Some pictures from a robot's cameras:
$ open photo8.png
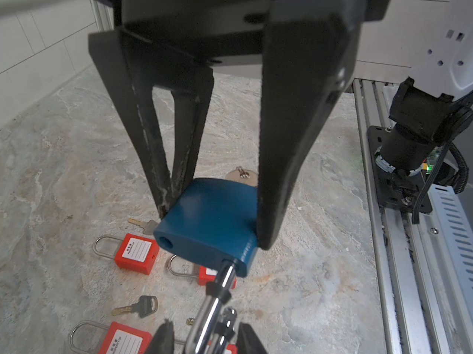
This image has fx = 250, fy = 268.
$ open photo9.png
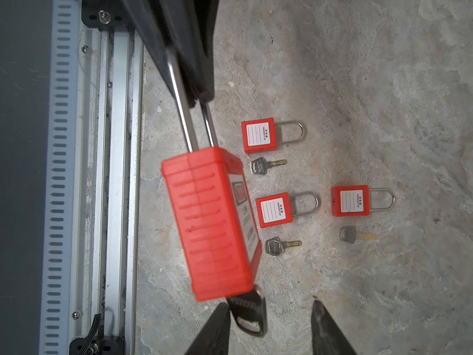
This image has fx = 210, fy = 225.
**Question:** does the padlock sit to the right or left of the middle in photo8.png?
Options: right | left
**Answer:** left

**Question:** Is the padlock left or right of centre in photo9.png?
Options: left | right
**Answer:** right

